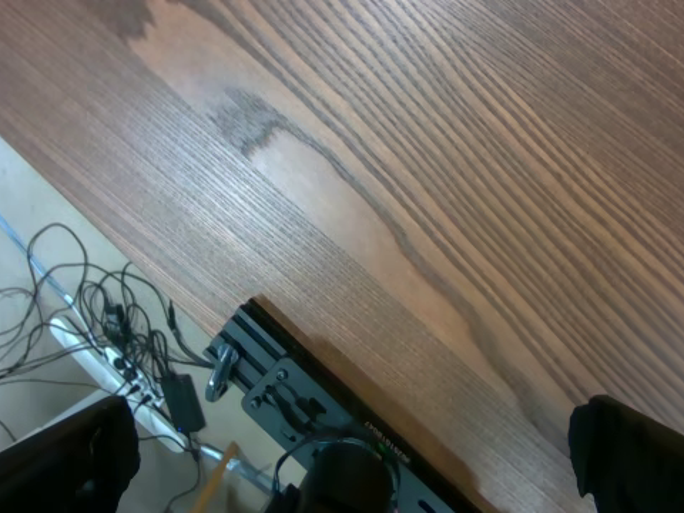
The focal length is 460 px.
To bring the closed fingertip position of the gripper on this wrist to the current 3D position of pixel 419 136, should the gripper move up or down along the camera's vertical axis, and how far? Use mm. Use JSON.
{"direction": "up", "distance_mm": 110}

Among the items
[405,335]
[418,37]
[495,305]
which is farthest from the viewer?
[405,335]

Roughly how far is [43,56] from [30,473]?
0.406 meters

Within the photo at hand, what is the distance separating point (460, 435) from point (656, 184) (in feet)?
0.692

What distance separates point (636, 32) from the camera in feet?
0.786

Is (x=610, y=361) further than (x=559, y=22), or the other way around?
(x=610, y=361)

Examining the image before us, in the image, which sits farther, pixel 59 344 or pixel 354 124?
pixel 59 344

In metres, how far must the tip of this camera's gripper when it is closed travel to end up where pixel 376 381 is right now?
0.259

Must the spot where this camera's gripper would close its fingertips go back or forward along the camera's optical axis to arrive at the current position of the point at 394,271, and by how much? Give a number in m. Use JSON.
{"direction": "forward", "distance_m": 0.225}

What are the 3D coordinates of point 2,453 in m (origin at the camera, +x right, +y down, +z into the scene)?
(-0.049, 0.029, 0.069)

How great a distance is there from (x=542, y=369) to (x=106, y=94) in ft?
1.240

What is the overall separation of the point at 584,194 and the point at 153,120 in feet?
1.004

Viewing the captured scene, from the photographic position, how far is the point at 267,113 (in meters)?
0.321

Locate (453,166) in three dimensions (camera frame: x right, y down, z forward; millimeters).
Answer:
(71, -57, 288)

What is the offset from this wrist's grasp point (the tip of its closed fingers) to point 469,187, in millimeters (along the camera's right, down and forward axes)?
(77, -77, 193)

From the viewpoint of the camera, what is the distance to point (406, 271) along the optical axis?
0.317 metres

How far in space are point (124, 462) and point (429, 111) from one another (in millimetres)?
252

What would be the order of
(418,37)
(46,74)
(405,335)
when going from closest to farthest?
(418,37)
(405,335)
(46,74)

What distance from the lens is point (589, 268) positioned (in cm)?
27.7

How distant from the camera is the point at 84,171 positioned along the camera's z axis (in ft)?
1.273

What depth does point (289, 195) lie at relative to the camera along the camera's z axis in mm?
332

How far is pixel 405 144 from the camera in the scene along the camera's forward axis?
29.5 centimetres

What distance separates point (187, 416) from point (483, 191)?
62.88 inches

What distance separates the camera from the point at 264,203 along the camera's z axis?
340 mm

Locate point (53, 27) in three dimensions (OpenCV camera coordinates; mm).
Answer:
(-222, -176, 364)

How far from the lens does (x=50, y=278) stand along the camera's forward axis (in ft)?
5.481

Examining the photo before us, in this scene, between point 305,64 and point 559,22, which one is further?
point 305,64
